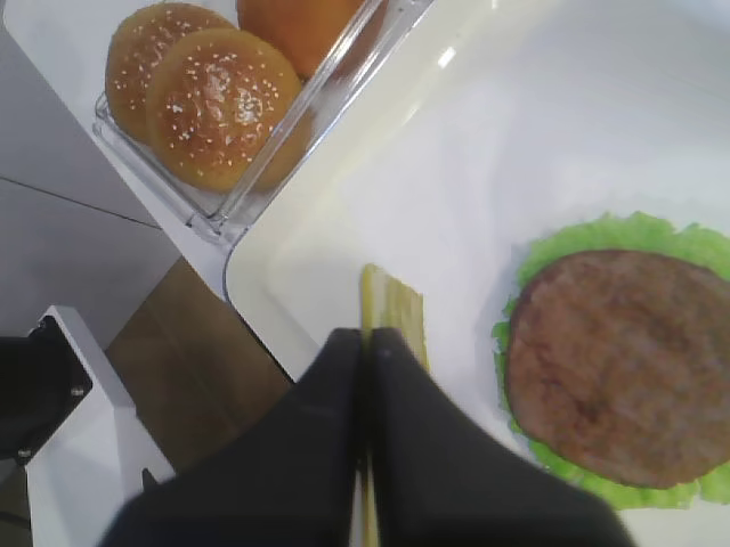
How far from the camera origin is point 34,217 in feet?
3.242

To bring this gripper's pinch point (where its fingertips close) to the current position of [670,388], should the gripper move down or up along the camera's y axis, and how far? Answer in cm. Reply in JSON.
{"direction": "down", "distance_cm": 2.2}

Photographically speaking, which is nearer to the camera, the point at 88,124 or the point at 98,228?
the point at 88,124

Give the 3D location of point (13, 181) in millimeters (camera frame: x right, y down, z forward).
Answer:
(-580, -122, 919)

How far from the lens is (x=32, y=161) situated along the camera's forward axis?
91.1cm

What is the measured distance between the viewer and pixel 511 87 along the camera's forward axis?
0.956 ft

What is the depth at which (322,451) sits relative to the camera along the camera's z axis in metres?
0.069

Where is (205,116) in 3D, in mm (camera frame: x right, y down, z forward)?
(-87, -75, 300)

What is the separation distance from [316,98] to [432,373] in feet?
0.521

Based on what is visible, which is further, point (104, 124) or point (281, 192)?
point (104, 124)

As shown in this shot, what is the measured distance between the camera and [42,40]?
1.532ft

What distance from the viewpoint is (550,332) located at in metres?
0.223

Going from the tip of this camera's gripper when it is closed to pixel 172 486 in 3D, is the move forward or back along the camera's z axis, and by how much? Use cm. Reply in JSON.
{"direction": "back", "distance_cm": 6.3}

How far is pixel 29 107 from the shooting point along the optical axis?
0.848 m

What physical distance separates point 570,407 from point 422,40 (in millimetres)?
201

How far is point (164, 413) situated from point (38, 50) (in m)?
1.035

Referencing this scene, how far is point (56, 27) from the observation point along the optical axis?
0.463 m

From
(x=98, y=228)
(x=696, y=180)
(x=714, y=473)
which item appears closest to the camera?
(x=714, y=473)

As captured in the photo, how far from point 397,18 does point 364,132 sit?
0.218 ft

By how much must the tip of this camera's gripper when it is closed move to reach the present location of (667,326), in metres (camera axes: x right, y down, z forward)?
(0.111, 0.001, 0.084)

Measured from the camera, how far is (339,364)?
3.87 inches

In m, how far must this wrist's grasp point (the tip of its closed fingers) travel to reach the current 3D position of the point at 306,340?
0.195

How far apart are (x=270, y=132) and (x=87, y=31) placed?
0.815 feet

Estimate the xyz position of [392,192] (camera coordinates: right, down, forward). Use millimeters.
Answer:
(14, -36, 309)

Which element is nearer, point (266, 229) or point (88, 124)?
point (266, 229)

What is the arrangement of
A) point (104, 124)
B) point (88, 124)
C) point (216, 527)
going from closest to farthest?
1. point (216, 527)
2. point (104, 124)
3. point (88, 124)

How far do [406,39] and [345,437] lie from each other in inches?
10.35
